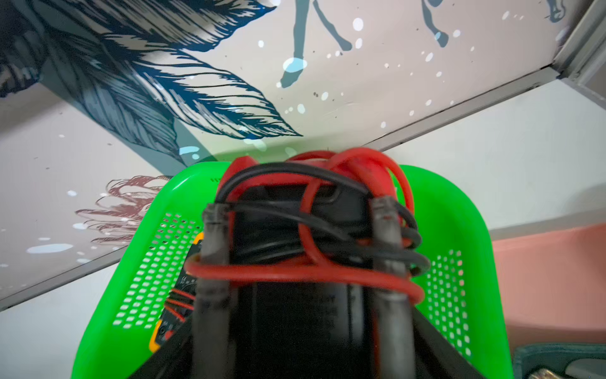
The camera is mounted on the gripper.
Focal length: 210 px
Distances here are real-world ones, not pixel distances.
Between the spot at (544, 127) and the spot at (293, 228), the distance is 40.3 centimeters.
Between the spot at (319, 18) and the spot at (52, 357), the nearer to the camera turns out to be the spot at (319, 18).
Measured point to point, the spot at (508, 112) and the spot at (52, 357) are 79.0 centimeters apart.
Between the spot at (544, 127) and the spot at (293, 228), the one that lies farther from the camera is the spot at (544, 127).
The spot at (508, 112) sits 31.1 centimeters from the camera.
